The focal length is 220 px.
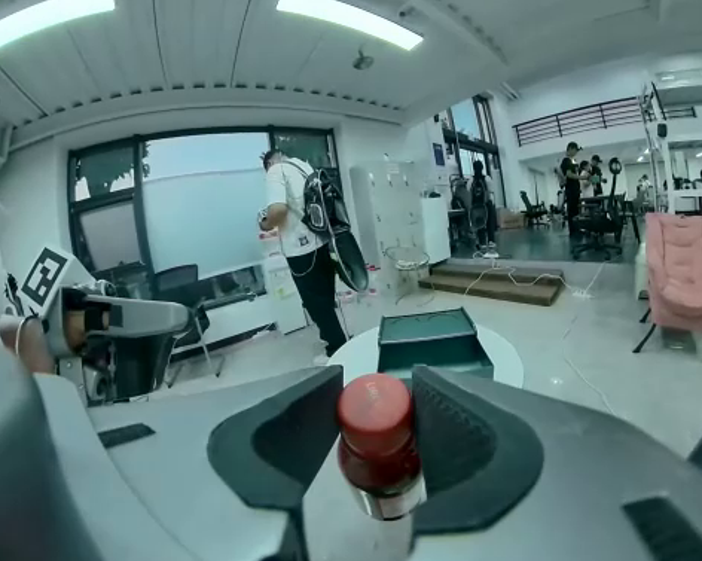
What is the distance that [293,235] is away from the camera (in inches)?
57.82

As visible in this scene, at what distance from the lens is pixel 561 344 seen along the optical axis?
1.23 meters

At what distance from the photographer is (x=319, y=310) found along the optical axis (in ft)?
5.53

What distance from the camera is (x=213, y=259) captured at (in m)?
2.60

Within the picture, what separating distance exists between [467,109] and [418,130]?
9.206 feet

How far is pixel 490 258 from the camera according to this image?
2.79m

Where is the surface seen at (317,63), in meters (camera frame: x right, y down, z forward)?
(-0.452, -2.385, 1.839)

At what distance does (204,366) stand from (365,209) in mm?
2604

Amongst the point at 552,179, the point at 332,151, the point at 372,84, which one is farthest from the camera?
the point at 552,179

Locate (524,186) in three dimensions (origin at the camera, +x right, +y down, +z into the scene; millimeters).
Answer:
(5094, -2706, 5090)

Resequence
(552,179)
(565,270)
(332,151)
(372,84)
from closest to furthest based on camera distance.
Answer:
1. (565,270)
2. (372,84)
3. (332,151)
4. (552,179)

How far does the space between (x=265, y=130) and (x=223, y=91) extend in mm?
772

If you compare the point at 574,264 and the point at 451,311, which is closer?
the point at 451,311

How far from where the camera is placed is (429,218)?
320.7 cm

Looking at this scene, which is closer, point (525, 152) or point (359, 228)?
point (359, 228)

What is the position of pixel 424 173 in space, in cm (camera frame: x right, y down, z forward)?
(126.3, -186.4, 348.2)

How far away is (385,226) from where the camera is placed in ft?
9.38

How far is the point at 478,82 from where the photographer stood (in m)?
2.00

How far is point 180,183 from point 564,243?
18.305ft

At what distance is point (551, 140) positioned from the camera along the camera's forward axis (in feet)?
12.85

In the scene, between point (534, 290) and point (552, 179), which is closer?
point (534, 290)

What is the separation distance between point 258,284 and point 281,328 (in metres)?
0.74

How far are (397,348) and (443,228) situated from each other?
10.856 feet
